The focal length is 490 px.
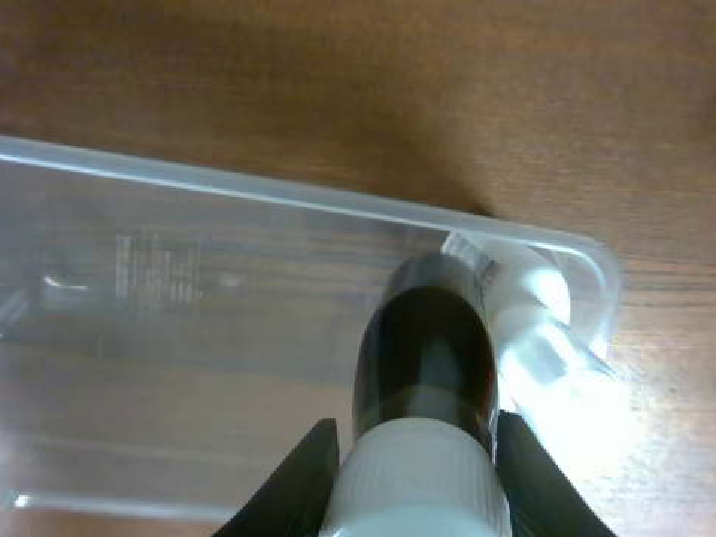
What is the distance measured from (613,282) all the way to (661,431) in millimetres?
116

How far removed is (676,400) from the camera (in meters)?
0.298

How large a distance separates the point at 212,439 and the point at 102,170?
16.4cm

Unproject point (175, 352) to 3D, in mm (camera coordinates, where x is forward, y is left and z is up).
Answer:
(282, 102, -48)

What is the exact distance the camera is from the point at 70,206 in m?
0.259

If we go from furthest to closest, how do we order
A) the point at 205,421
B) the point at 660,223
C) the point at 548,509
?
the point at 205,421 > the point at 660,223 > the point at 548,509

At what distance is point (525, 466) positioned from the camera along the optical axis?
71 mm

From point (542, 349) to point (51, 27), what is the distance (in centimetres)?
26.0

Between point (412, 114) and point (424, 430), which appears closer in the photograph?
point (424, 430)

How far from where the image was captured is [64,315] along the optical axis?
276mm

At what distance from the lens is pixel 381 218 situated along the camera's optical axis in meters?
0.263

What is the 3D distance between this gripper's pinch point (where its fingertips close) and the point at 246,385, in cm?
21.0

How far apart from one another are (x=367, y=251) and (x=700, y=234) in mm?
196

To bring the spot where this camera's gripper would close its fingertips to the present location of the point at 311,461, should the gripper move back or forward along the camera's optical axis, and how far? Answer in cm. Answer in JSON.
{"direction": "back", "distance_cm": 1.9}

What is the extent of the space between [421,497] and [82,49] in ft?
0.853

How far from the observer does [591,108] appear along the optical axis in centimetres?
24.8

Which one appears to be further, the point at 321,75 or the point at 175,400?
the point at 175,400

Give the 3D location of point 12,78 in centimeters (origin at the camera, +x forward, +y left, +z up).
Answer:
(24.3, 16.4, 9.1)

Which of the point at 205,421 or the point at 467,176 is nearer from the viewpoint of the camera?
the point at 467,176

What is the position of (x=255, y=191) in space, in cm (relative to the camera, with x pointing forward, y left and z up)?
(25.8, 5.3, 4.0)

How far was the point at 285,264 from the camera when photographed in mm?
269

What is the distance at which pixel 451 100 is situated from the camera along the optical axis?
9.70 inches

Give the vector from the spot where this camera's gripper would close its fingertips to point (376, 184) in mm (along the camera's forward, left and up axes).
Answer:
(163, -3, 79)

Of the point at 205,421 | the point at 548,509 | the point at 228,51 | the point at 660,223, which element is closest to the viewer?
the point at 548,509

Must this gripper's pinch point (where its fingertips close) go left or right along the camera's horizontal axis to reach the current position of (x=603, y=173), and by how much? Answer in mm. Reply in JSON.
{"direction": "right", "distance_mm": 128}

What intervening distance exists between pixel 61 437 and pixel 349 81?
26.2cm

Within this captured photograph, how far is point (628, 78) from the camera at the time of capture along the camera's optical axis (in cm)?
24.4
